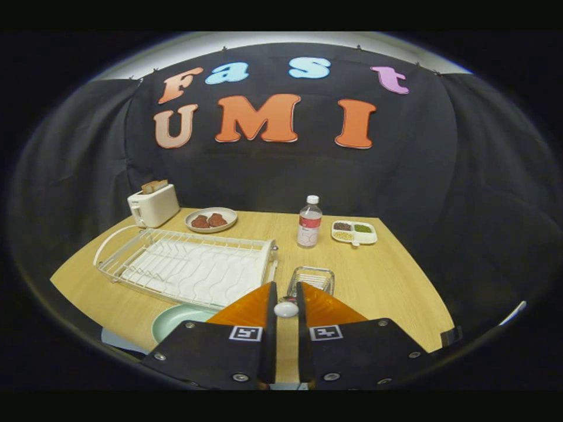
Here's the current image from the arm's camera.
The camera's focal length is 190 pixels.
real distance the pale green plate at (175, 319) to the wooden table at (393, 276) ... 513 mm
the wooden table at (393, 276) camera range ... 410 mm
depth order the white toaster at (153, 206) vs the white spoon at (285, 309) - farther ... the white toaster
